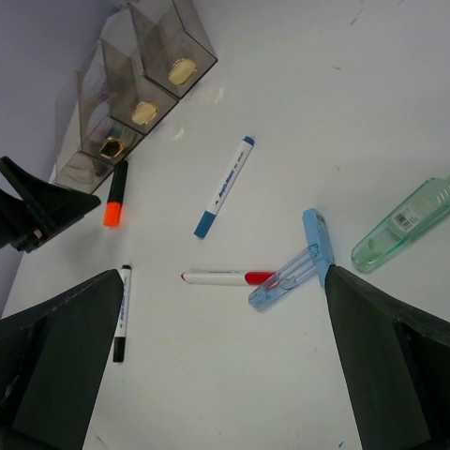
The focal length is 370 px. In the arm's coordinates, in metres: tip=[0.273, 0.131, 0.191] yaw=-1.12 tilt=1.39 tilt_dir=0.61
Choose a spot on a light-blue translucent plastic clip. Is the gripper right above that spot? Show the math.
Light-blue translucent plastic clip: at (316, 258)
Where the gripper would land: (380, 331)
Error right in the picture ~ -0.032 m
Error up in the picture ~ 0.058 m
Picture right, in the arm's axes = (cos(yaw), sin(yaw)) = (cos(-1.12), sin(-1.12)) = (0.436, -0.900)
Picture up, in the arm's axes = (-sin(yaw), cos(yaw)) = (0.900, 0.436)
Move = error right * picture right + error up * picture up = -0.032 * (0.436, -0.900) + 0.058 * (0.900, 0.436) = (0.038, 0.054) m
New position = tip + move = (0.273, 0.131) + (0.038, 0.054) = (0.311, 0.185) m
Distance to move = sqrt(0.038**2 + 0.054**2) = 0.066 m
Lined up (within 0.02 m)? 0.066 >= 0.02, so no
